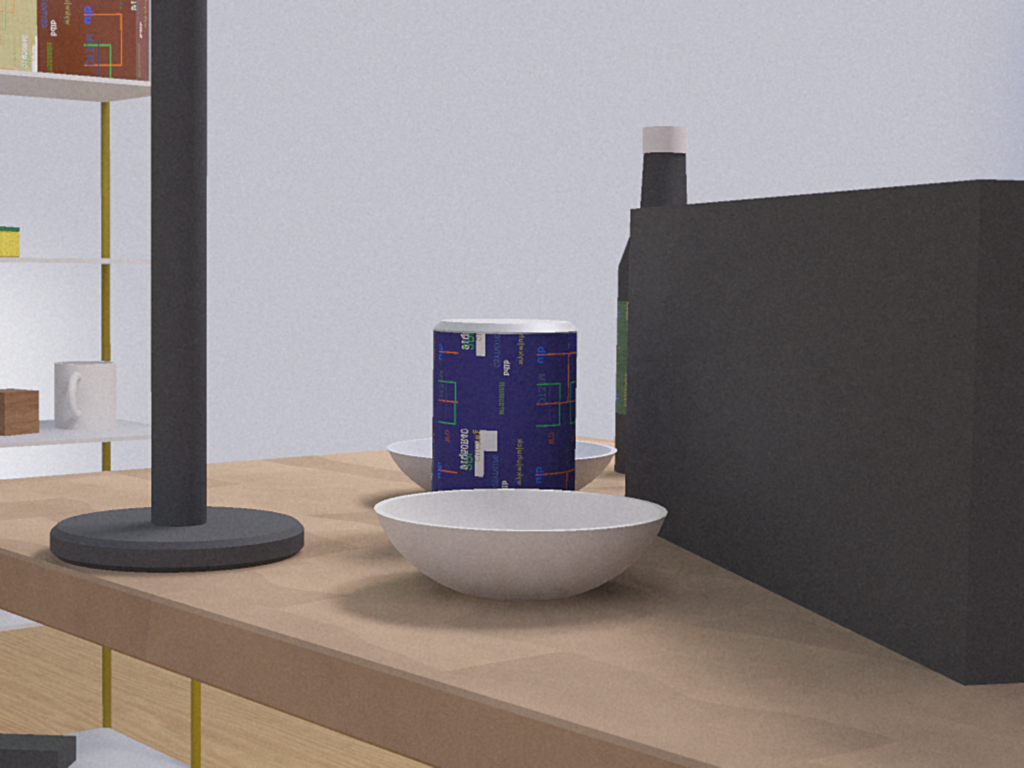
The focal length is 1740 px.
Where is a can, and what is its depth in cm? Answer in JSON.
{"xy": [504, 404], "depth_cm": 85.6}
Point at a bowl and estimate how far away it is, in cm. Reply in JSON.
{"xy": [520, 552], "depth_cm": 68.9}
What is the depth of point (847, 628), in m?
0.674
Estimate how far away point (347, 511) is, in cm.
97.0
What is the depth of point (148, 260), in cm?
204.6
